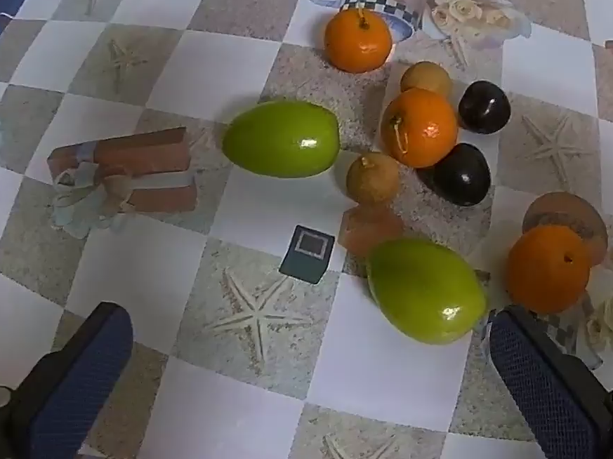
If the photo were rotated 90 degrees clockwise, which would be further left: the dark fruit at 484,108 or the brown fruit at 371,177?
Answer: The brown fruit
If the image is cropped to the columns between its right edge and the green fruit at 278,137's center, is the dark fruit at 484,108's center inside the crop?
Answer: Yes
To get the green fruit at 278,137 sliding away from the dark fruit at 484,108, which side of it do I hit, left or right, camera view?
Answer: Right
In image coordinates where y increases downward, which object has the bigger y value: the brown fruit at 371,177 or the dark fruit at 484,108?
Answer: The brown fruit
